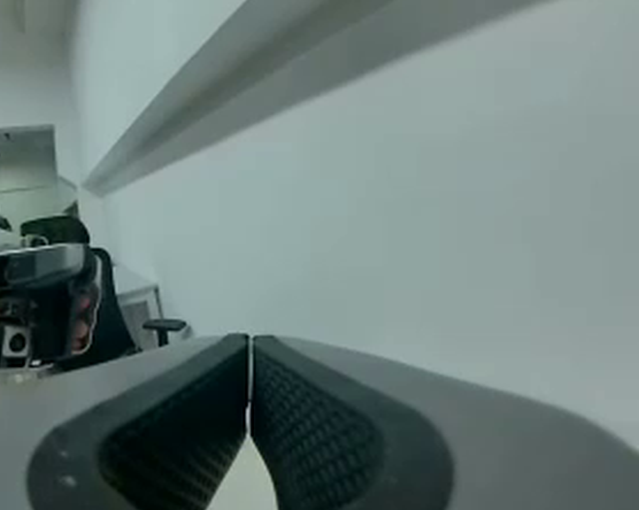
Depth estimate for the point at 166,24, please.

Around 65.9 cm.

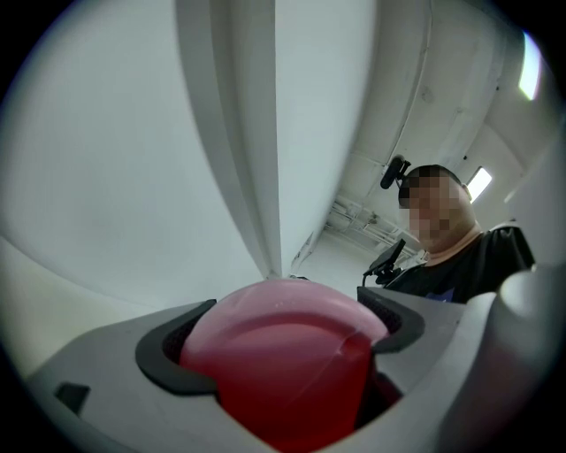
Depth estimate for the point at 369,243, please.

Around 268.3 cm.

